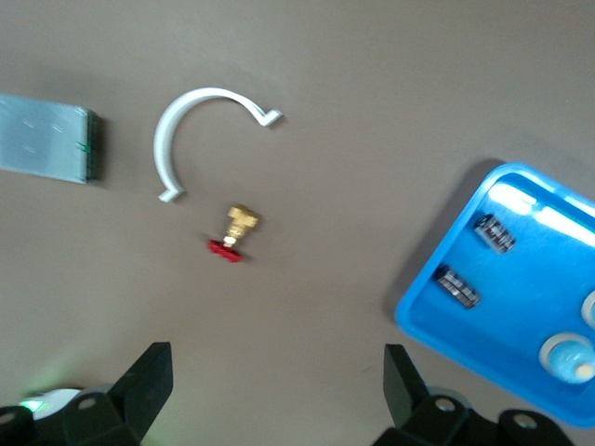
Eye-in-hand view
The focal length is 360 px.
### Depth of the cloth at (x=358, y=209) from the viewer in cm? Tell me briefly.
I can't tell, because I don't see any cloth.

